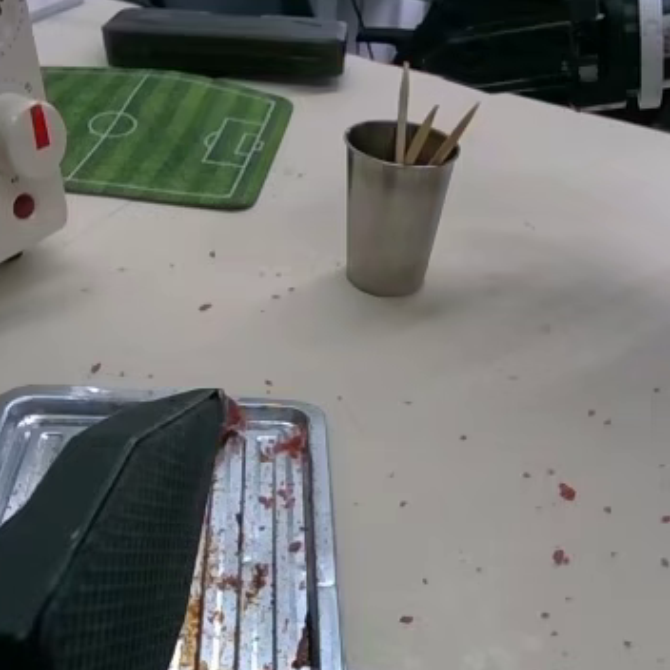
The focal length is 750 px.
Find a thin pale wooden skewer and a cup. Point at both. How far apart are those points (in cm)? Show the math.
Thin pale wooden skewer: at (400, 132), depth ≈ 40.9 cm
Cup: at (396, 200), depth ≈ 39.6 cm
Offset across the image ≈ 4.1 cm
Depth offset = 40.9 − 39.6 = 1.3 cm
Distance = √(offset across the image² + depth offset²) = √(4.1² + 1.3²) = 4.3 cm
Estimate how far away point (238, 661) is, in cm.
24.0
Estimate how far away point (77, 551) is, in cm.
6.2
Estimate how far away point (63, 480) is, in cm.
7.1
